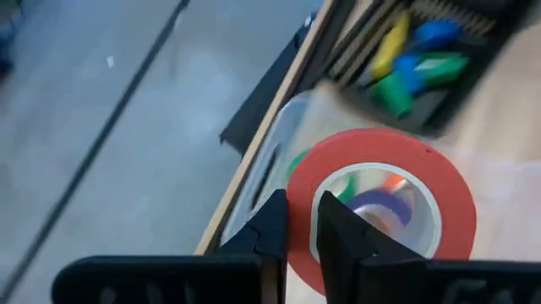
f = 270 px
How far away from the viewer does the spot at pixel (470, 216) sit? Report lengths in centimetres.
9.3 cm
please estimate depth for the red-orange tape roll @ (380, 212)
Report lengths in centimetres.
10.8 cm
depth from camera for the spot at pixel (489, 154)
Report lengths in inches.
9.4 in
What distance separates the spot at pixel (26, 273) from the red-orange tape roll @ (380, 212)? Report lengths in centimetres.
182.6 cm
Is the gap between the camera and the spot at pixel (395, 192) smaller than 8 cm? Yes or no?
no
